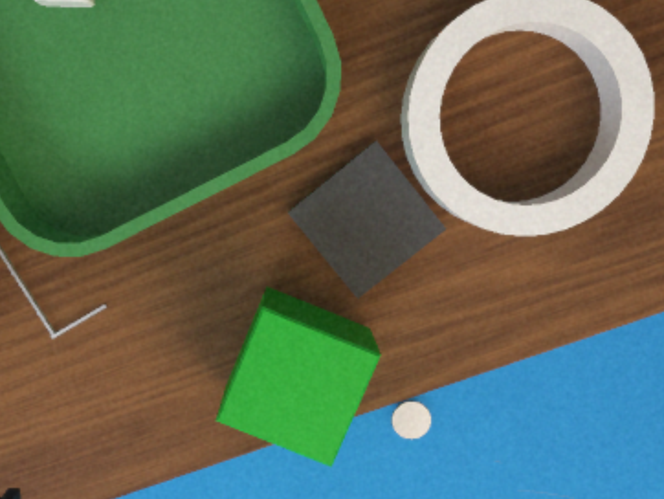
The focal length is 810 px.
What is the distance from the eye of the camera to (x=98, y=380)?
38.0cm

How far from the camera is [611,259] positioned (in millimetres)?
384

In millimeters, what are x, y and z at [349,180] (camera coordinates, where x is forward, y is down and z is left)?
(367, -31, -7)

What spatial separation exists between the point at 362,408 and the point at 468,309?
6.9 centimetres

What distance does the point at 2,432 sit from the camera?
0.381 meters

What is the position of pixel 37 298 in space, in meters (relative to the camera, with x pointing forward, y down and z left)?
(0.374, 0.023, 0.140)

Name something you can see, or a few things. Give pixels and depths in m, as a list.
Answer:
- tray (118, 68): 0.360 m
- cube (299, 377): 0.330 m
- tile (367, 219): 0.370 m
- hex key (19, 279): 0.370 m
- coin (411, 419): 0.387 m

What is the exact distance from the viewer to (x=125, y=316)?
0.377 meters

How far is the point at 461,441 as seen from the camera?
1.285 feet

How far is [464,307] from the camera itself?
0.383 metres

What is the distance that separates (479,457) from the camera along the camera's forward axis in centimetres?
39.3

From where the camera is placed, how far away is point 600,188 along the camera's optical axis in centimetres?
35.5
